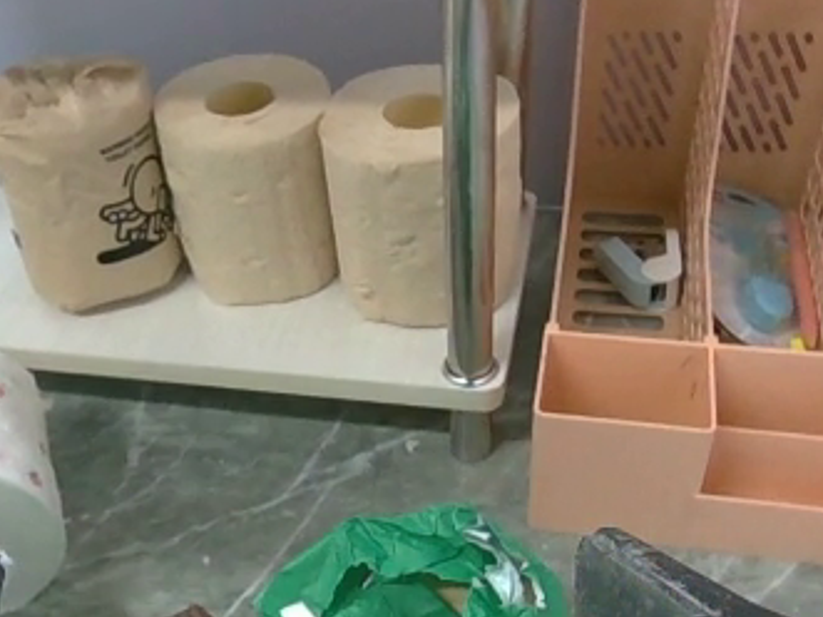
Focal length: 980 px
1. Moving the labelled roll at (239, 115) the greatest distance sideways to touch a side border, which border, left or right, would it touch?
right
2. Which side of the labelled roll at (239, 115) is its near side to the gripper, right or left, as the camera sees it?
right
